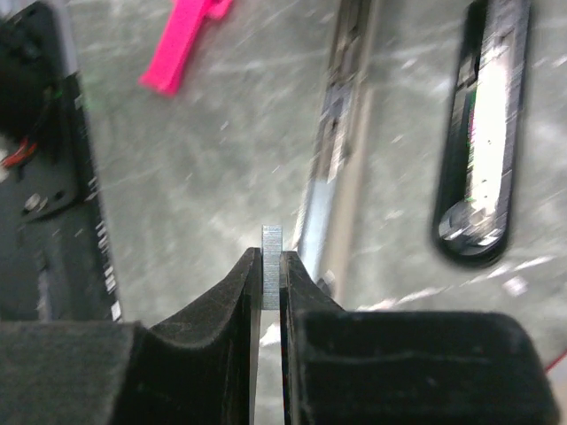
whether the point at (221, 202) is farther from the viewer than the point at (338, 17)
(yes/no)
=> Yes.
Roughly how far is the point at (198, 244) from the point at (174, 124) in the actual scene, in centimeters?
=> 9.5
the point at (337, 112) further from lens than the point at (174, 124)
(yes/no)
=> No.
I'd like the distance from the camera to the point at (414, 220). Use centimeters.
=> 22.5
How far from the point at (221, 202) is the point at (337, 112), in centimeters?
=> 10.2
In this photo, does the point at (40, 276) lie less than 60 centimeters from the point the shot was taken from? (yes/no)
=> Yes.
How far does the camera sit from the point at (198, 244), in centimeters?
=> 27.1
